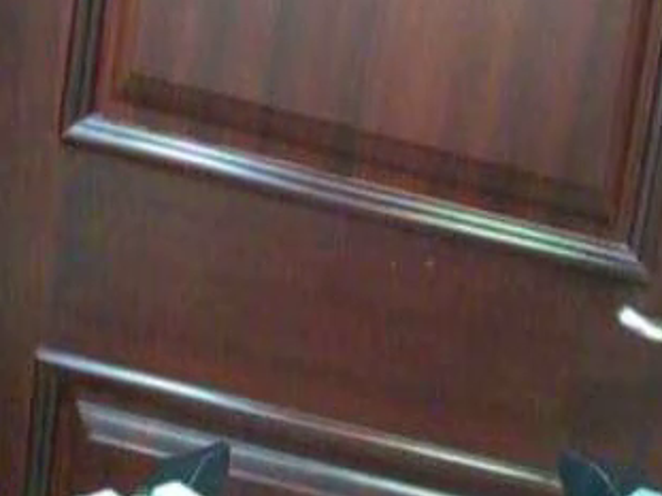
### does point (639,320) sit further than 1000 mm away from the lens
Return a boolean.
false

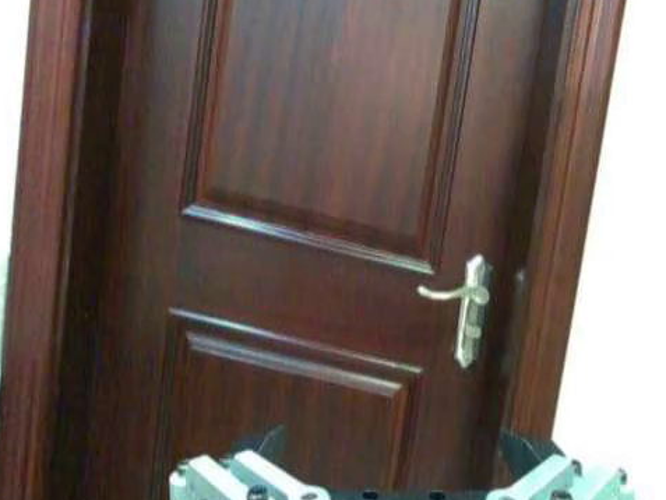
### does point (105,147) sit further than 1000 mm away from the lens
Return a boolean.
false

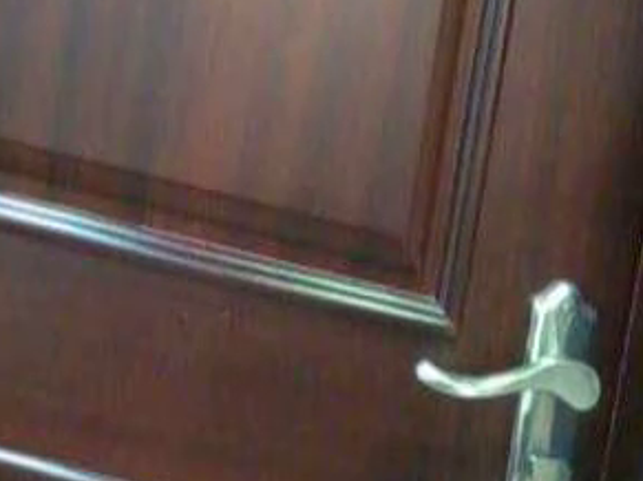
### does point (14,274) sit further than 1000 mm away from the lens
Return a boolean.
false

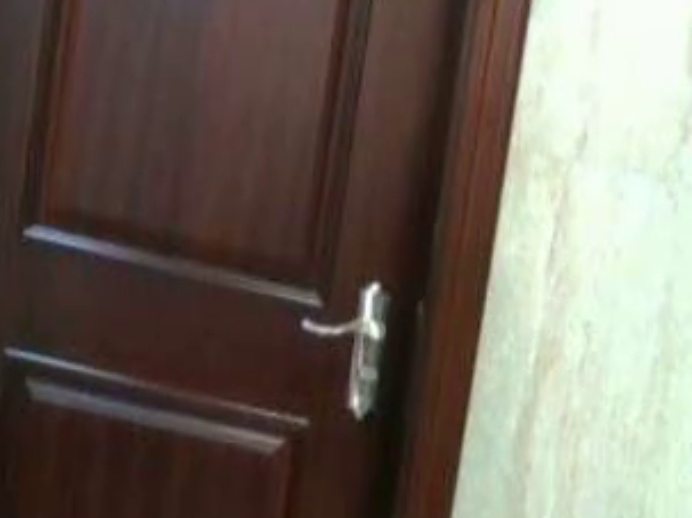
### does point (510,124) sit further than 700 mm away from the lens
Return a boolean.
true

